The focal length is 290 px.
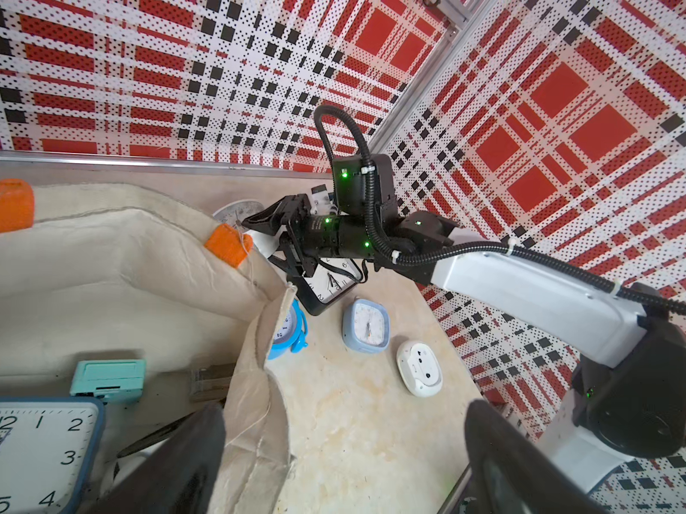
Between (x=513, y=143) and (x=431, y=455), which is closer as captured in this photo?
(x=431, y=455)

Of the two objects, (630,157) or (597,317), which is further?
(630,157)

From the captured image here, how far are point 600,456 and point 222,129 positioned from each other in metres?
0.740

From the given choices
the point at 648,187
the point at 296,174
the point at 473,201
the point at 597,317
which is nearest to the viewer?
the point at 597,317

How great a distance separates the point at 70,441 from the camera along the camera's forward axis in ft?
0.936

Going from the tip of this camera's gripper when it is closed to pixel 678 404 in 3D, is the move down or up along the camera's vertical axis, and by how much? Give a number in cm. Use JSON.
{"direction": "down", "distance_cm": 5.7}

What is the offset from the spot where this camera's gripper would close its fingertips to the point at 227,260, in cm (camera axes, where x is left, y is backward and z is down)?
(11.2, -18.2, -4.7)

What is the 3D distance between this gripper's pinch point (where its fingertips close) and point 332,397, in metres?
0.428

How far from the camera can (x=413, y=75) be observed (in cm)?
73.6

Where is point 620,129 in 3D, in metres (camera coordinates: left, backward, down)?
(-0.490, -0.505, -0.212)

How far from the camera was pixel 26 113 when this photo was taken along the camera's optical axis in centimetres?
42.4

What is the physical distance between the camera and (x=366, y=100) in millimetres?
733

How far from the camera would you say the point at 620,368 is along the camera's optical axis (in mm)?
243

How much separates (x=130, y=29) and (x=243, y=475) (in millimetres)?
535

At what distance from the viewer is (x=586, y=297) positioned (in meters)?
0.252

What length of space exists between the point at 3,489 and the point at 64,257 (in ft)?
0.640

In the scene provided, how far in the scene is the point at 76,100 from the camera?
1.448 feet

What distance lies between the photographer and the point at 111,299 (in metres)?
0.314

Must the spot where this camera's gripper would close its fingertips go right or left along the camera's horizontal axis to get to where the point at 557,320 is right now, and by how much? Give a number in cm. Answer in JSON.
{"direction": "right", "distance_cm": 19.7}

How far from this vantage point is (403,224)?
31.9 centimetres

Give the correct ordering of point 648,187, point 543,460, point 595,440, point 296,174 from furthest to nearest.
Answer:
1. point 296,174
2. point 648,187
3. point 595,440
4. point 543,460

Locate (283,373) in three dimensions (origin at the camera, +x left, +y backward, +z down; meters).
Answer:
(0.095, -0.465, 0.174)

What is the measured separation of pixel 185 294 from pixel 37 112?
39.3cm

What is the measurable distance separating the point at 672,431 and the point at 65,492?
520mm

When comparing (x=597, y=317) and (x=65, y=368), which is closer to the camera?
(x=597, y=317)

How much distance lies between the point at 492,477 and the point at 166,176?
0.624 metres

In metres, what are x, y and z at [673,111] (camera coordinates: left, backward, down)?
(-0.531, -0.458, -0.220)
